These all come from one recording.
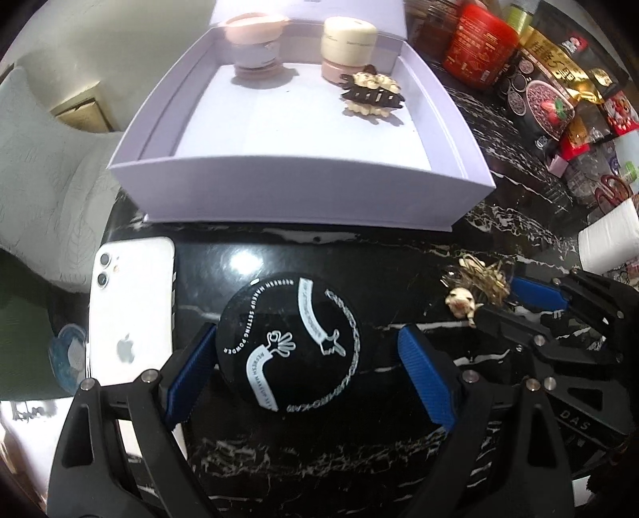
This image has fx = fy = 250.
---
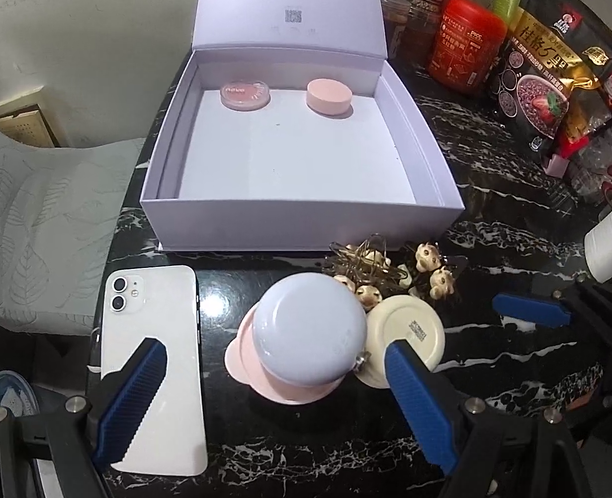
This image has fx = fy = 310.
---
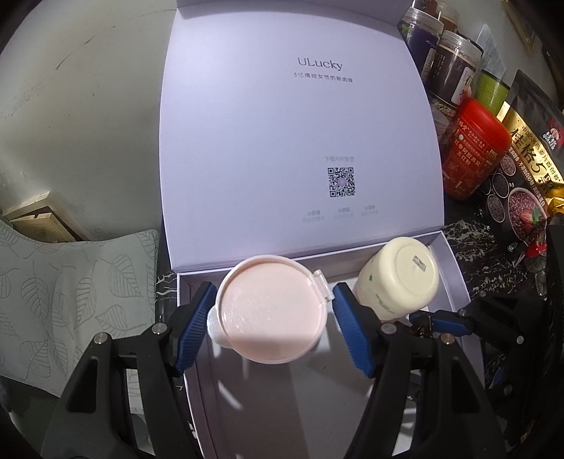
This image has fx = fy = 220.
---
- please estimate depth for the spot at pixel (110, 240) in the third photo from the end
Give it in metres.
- 0.131m
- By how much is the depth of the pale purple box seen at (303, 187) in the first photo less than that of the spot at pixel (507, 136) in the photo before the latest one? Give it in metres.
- 0.242m
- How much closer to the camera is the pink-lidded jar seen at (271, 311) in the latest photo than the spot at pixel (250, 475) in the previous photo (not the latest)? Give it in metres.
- 0.045m
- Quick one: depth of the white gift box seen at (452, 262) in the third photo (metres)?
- 0.137m
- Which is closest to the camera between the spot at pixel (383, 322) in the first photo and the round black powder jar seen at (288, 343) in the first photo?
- the round black powder jar seen at (288, 343) in the first photo
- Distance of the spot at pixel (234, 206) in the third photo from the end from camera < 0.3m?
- yes
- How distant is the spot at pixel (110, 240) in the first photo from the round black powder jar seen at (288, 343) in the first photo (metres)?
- 0.145m
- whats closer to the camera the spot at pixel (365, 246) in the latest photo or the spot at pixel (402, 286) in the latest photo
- the spot at pixel (402, 286) in the latest photo
